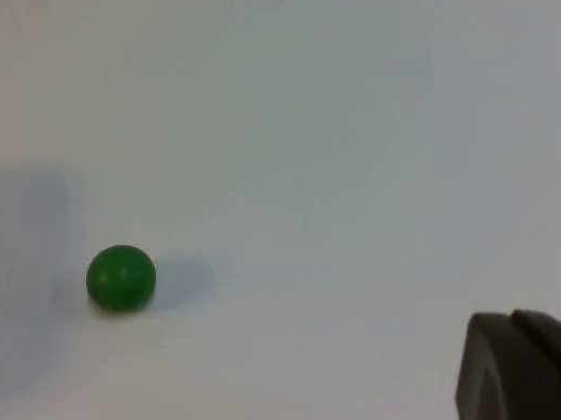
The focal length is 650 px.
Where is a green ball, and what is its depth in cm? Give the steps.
Pixel: (119, 277)
Endpoints: (86, 278), (155, 278)
Size in the image = 155 - 86 = 69 px
True size ≈ 4.4 cm
Distance = focal length · true size / size in the image = 650 · 4.4 / 69 = 41.4 cm
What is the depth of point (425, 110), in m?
0.567
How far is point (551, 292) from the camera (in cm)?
44.5
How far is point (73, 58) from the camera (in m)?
0.622
